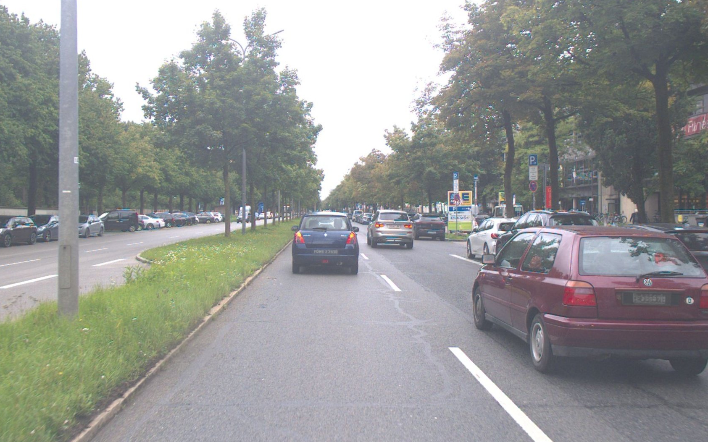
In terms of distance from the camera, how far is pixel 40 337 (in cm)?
599

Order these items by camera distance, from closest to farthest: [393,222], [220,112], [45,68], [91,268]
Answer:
1. [91,268]
2. [220,112]
3. [393,222]
4. [45,68]

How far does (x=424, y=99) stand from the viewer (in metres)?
32.7

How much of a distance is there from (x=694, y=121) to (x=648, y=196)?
312 inches

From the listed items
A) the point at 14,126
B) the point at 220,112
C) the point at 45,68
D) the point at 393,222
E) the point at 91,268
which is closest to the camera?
the point at 91,268

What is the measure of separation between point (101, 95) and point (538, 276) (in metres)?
54.3

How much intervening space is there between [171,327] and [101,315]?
0.99m

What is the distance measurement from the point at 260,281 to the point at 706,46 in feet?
37.6

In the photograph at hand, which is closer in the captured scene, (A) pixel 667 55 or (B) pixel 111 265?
(A) pixel 667 55

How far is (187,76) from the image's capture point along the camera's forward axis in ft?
94.9

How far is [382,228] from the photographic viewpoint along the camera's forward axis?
2917cm

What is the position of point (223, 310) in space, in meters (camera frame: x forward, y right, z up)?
(10.16, -1.96, -1.28)

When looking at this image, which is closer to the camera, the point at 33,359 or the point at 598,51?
the point at 33,359

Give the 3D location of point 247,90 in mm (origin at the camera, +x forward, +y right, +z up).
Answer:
(27100, -4291, 5007)

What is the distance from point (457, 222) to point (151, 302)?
38.0 meters

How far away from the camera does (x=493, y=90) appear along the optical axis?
22.7m

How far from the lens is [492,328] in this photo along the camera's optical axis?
860 centimetres

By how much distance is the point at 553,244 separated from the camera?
6976 mm

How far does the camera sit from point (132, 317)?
6482mm

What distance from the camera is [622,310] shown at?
221 inches

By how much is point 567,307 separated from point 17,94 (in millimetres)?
36591

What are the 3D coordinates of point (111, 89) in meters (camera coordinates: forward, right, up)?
(55.49, -19.97, 10.33)

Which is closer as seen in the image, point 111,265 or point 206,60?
point 111,265
